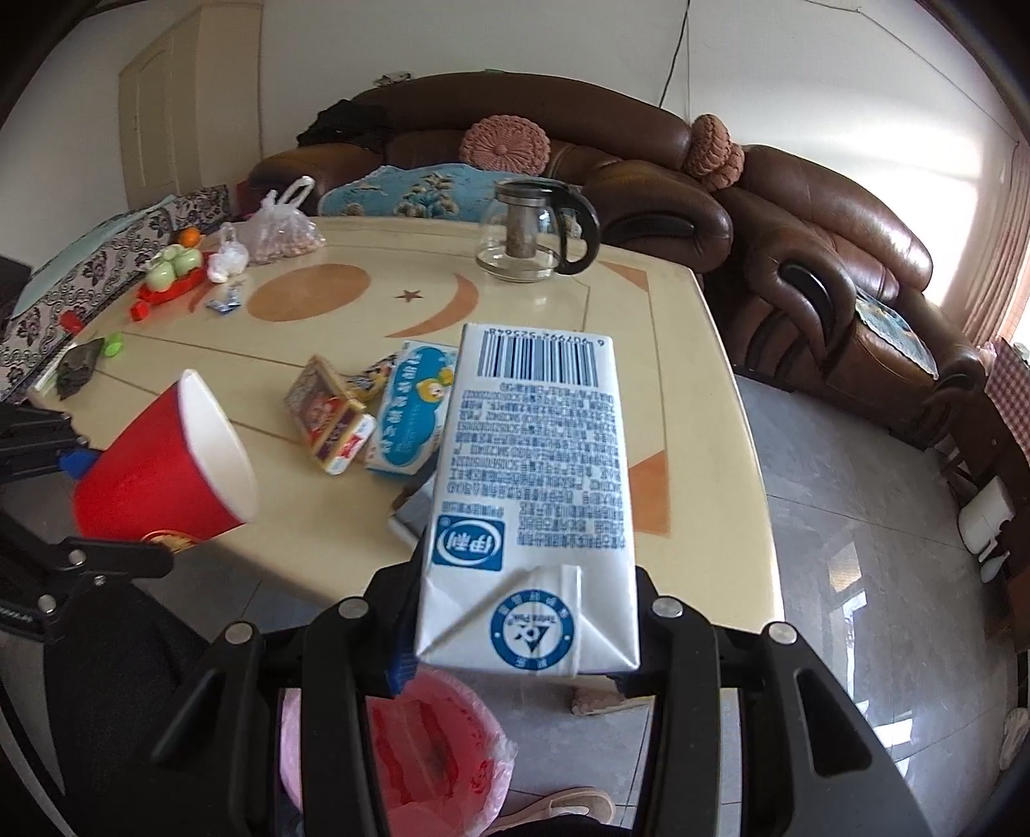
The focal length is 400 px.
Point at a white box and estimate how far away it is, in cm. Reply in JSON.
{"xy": [527, 564], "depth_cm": 6.5}
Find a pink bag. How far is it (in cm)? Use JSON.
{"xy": [445, 756], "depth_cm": 47.8}
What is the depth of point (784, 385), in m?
1.218
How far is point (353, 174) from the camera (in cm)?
128.5
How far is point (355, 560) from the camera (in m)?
0.259
